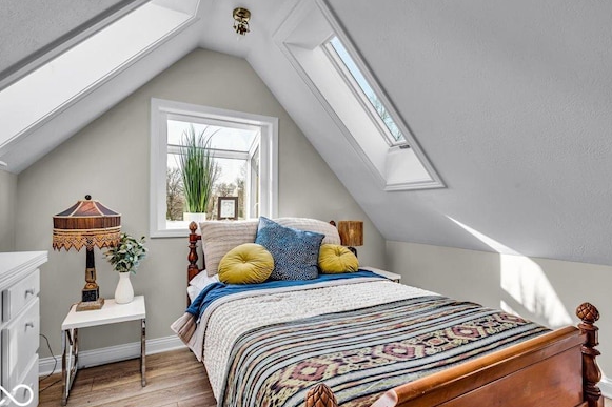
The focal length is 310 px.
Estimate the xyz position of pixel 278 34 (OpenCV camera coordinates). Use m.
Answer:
(-0.21, -1.30, 2.43)

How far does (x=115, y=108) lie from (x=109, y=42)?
25.9 inches

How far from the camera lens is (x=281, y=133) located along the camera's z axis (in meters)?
3.19

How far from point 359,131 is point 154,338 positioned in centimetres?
251

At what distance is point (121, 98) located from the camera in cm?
240

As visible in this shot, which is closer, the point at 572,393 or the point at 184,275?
the point at 572,393

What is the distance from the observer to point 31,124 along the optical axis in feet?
5.42

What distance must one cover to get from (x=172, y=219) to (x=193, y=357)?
117 cm

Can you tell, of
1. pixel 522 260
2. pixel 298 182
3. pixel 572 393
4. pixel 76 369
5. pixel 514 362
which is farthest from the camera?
pixel 298 182

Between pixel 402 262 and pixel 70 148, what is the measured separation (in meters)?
3.34

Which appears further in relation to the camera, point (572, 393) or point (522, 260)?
point (522, 260)

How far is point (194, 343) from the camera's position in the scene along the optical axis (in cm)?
186

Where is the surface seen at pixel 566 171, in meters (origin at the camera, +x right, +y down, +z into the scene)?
(1.45, -0.17, 1.81)

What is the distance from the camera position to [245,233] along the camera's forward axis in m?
2.52

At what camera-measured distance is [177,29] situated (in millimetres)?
2056

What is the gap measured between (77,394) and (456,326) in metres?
2.30

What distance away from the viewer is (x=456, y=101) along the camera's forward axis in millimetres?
1907

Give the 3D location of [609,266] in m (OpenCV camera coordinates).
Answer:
(2.02, 0.43, 2.16)

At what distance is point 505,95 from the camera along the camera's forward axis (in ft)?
5.55

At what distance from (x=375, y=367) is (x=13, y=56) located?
1565 mm

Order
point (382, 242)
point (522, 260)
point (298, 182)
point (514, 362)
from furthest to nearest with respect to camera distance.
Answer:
point (382, 242)
point (298, 182)
point (522, 260)
point (514, 362)

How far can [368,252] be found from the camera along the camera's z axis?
3.69 m

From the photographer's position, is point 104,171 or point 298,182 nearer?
point 104,171
